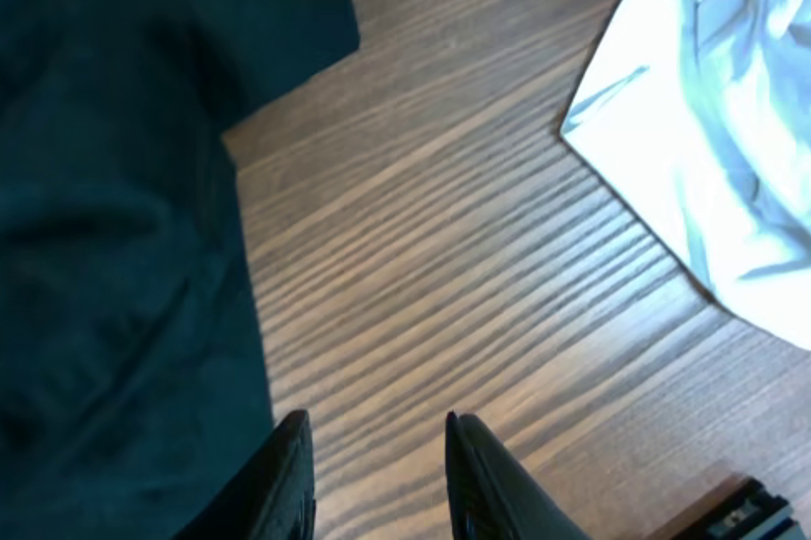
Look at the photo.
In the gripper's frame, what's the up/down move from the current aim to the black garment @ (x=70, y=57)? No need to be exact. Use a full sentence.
In the gripper's frame, the black garment @ (x=70, y=57) sits relative to its pointing line, up or down, at 53mm up.

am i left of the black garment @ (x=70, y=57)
Nope.

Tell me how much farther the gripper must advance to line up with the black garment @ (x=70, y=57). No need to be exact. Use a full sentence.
The remaining forward travel before the fingers are even with the black garment @ (x=70, y=57) is 107mm.

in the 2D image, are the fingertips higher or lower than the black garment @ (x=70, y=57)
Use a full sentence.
The fingertips are lower in the 2D image.

